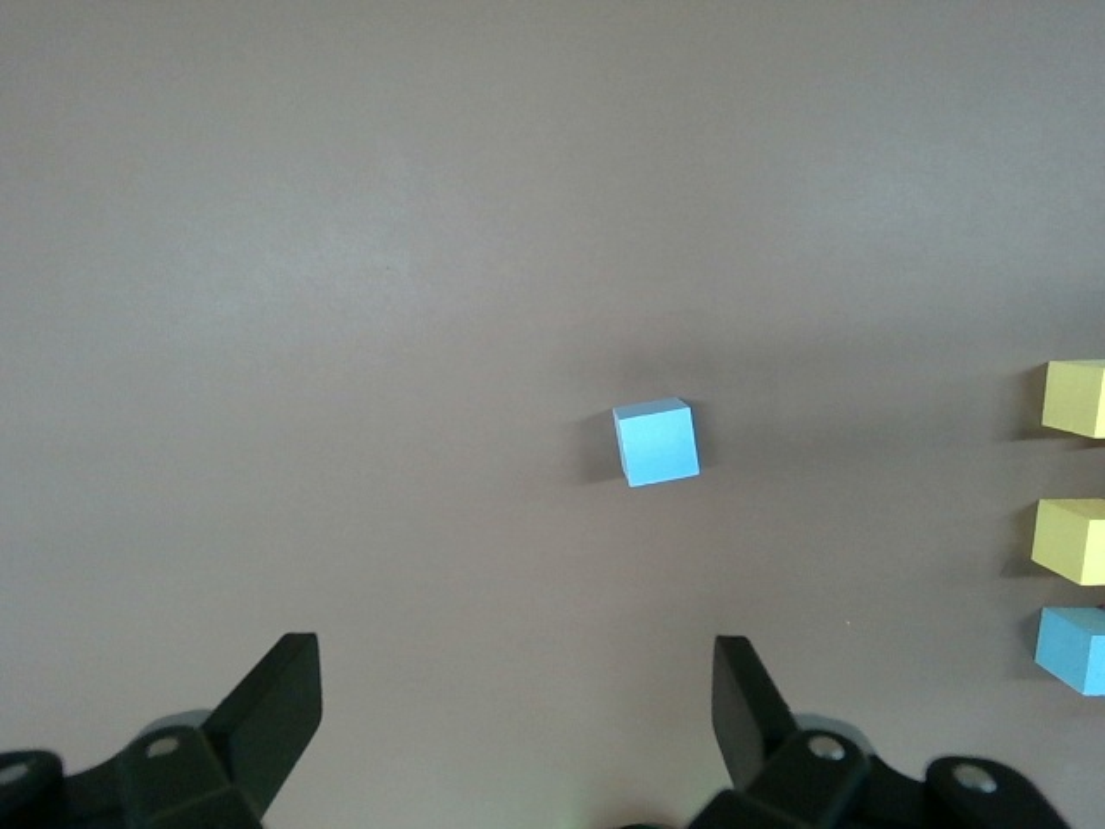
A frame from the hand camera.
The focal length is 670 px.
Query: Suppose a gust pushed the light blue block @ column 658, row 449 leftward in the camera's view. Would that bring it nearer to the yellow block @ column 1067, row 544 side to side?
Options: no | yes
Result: no
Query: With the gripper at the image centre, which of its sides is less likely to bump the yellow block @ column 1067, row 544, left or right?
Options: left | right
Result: left
